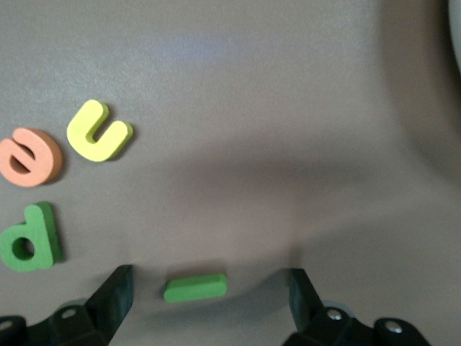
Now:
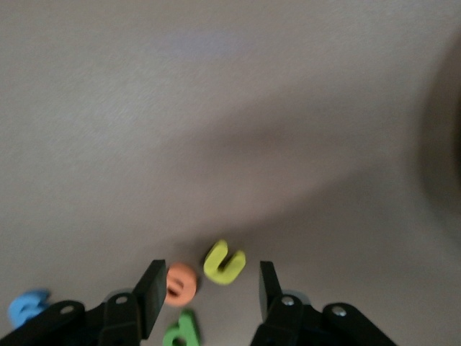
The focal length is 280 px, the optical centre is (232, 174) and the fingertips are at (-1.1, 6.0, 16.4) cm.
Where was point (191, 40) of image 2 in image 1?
out of view
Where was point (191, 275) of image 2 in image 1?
[49, 145]
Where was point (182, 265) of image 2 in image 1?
[36, 129]
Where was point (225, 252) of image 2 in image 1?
[101, 112]
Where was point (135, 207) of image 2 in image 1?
out of view
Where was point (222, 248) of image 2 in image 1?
[96, 104]
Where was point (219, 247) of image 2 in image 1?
[91, 103]
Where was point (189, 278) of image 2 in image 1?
[45, 148]
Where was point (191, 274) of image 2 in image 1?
[48, 143]
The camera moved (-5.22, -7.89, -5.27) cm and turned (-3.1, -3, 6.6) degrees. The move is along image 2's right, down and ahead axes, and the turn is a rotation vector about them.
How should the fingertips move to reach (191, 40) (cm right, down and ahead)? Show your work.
Match in image 1: out of view, so can't triangulate
Depth by eye ≈ 16.4 cm
Right of the camera = (x - centre x) * depth / focal length = (191 - 232) * 16.4 / 280 = -2.4 cm
Down from the camera = (y - centre y) * depth / focal length = (40 - 174) * 16.4 / 280 = -7.8 cm
Offset = (right, down, depth) - fingertips = (-2.4, -7.8, 16.4) - (-1.1, 6.0, 16.4) = (-1.3, -13.8, 0.0) cm
Is that point where the fingertips would close? no
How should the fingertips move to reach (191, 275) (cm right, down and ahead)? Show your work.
Match in image 1: (49, 145)
Lens distortion: small
With the camera's turn undone = (49, 145) rotated by (3.1, 3, -6.6) degrees = (66, 151)
Parallax in x = 66 - 191 = -125 px
Pixels from centre = 66 - 232 = -166 px
Depth = (focal length * move right - pixels from centre * move ahead) / parallax = (280 * (-5.22) - (-166) * (-5.27)) / (-125) = (-1461.6 - 874.82) / (-125) = -2336.42 / (-125) = 18.7 cm
Right of the camera = (x - centre x) * depth / focal length = (191 - 232) * 18.7 / 280 = -2.7 cm
Down from the camera = (y - centre y) * depth / focal length = (275 - 174) * 18.7 / 280 = 6.7 cm
Offset = (right, down, depth) - fingertips = (-2.7, 6.7, 18.7) - (-1.1, 6.0, 16.4) = (-1.6, 0.7, 2.3) cm
Is that point where the fingertips would close? no
